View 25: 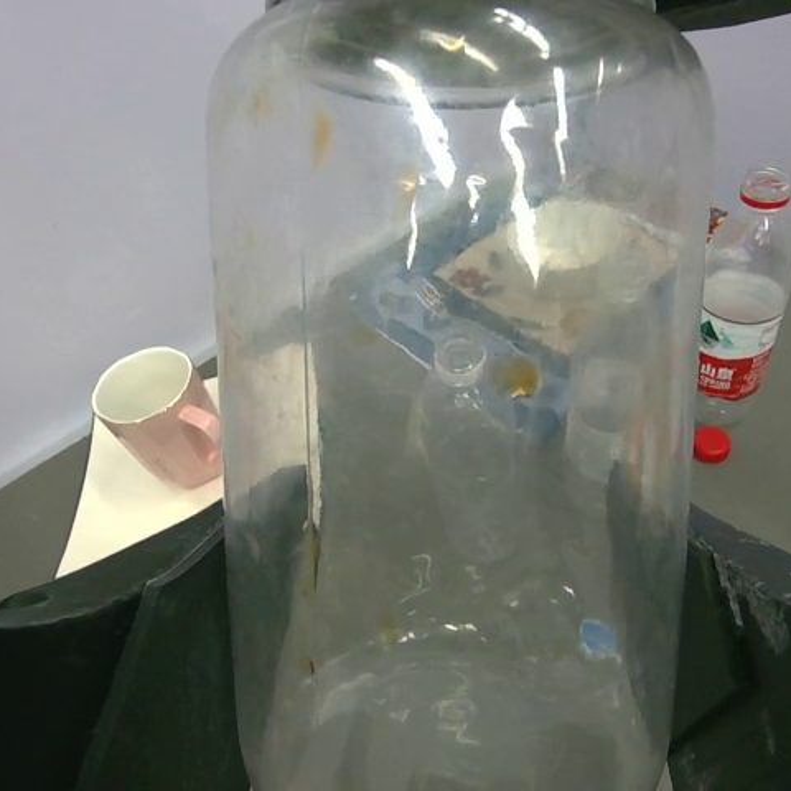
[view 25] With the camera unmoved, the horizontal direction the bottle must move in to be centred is left.
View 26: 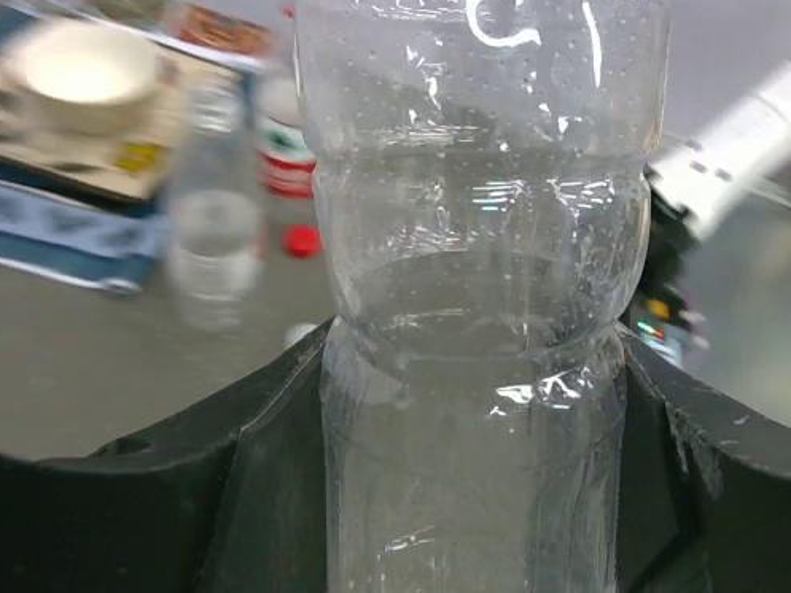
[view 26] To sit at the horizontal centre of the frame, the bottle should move right.
